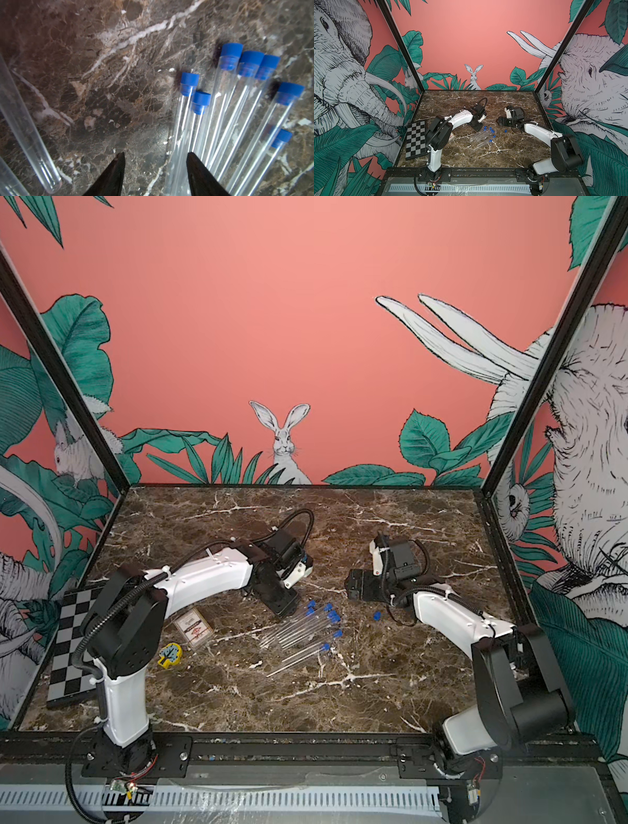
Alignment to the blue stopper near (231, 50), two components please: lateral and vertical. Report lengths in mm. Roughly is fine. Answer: Right 66 mm; up 77 mm.
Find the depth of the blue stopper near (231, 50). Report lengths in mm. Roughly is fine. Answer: 95 mm.
